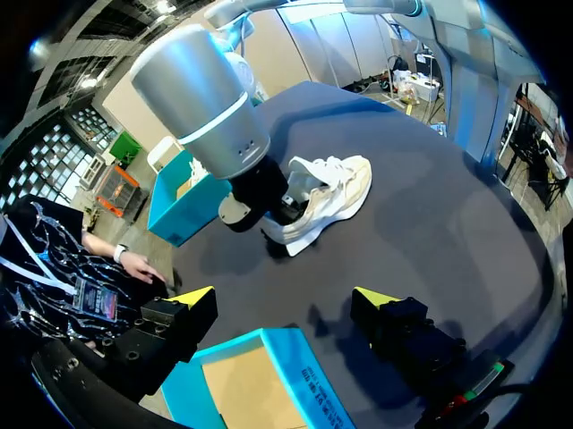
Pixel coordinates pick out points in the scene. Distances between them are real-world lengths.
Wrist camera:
The distance from the point at 347,144 to the point at 176,89 is 50.6 centimetres.
The point at 341,323 has a depth from the camera of 29.9 centimetres.
Relative to the camera, the point at 412,218 sits at a depth of 33.7 centimetres.
Measured from the camera, the farther of the point at 236,195 and the point at 347,144 is the point at 347,144.
The point at 318,290 sits 35.1 centimetres from the camera.
The vector from the point at 407,141 to the point at 236,195 has a length of 49.7 centimetres.
Between the point at 407,141 and the point at 176,89, the lens is nearest to the point at 176,89.
